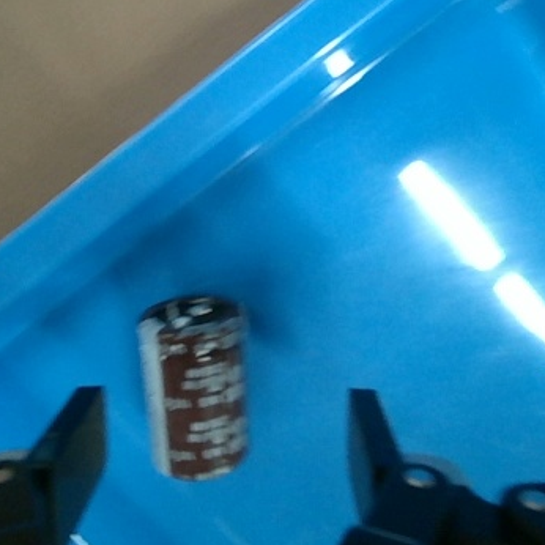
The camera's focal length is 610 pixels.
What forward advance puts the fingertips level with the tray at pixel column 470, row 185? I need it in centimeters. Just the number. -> 3
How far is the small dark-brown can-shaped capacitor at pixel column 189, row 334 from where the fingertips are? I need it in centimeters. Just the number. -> 3
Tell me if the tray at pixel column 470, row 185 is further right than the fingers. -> Yes
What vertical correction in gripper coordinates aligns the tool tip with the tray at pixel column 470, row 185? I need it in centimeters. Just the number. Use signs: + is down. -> -7
